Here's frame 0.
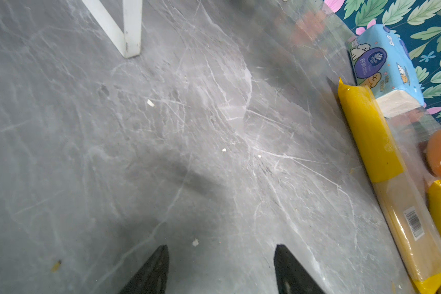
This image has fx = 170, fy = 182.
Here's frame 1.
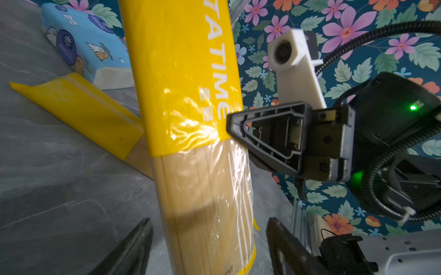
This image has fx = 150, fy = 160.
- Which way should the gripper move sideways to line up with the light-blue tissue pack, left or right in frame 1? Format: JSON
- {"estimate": "left"}
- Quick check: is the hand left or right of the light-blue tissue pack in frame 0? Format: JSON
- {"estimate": "left"}
